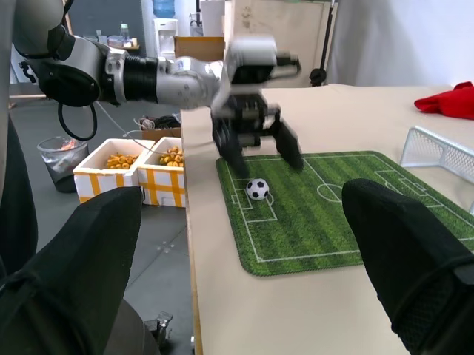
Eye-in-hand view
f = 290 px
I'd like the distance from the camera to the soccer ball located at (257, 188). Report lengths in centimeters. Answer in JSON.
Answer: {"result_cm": 28.8}
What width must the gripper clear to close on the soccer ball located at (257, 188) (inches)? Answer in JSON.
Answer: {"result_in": 0.9}
